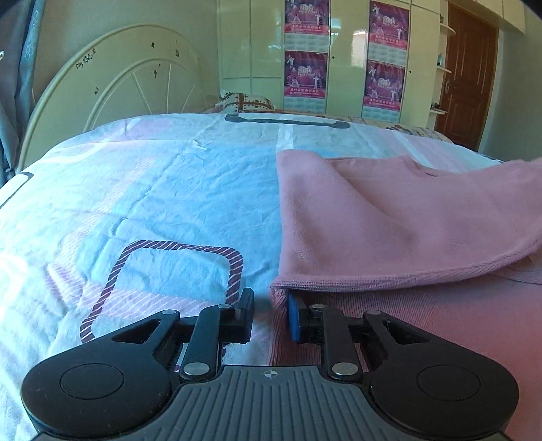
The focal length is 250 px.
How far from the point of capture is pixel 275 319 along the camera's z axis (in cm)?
13.7

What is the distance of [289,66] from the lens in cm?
192.2

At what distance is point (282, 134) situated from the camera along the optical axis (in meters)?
0.399

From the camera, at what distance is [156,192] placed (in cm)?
25.9

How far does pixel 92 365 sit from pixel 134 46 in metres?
1.266

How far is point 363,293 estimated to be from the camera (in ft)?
0.507

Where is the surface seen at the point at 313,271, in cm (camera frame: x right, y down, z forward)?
(2.6, 2.2, 15.9)

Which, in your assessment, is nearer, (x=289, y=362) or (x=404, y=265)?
(x=289, y=362)

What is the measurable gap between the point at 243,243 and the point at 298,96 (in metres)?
2.303

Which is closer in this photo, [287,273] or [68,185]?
[287,273]

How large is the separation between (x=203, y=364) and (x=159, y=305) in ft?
0.359

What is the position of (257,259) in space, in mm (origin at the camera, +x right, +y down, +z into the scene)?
(-11, 17, 189)

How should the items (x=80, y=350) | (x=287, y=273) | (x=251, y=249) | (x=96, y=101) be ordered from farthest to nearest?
(x=96, y=101), (x=251, y=249), (x=287, y=273), (x=80, y=350)

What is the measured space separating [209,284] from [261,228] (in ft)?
0.231

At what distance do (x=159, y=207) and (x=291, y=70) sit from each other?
2.267 m

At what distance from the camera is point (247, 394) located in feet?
0.171

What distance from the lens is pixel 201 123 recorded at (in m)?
0.446

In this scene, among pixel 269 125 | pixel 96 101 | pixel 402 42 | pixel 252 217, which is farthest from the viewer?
pixel 402 42

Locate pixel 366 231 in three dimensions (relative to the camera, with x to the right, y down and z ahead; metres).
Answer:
(0.073, -0.004, 0.189)

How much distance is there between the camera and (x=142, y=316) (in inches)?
5.78

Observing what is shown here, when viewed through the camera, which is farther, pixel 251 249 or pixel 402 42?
pixel 402 42

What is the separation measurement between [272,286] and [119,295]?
0.367 ft

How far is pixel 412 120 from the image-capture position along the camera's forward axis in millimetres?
2090
